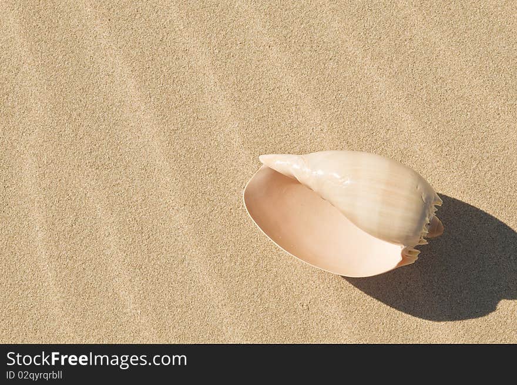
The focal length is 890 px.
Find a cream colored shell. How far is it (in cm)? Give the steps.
Position in the image: (367, 191)
Edges: (261, 156), (439, 223)
Size in the image = √((439 − 261)² + (223 − 156)²) = 190 px
Physical size ≈ 18.1 cm
Distance = focal length × physical size / size in the image = 890 × 18.1 / 190 = 84.8 cm
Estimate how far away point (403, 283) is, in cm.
92.1
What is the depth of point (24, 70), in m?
0.977
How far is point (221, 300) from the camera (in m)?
0.926
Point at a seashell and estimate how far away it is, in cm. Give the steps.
Position in the image: (344, 209)
Edges: (244, 193), (443, 227)
Size in the image = √((443 − 244)² + (227 − 193)²) = 202 px
Physical size ≈ 20.0 cm
Distance = focal length × physical size / size in the image = 890 × 20.0 / 202 = 88.1 cm
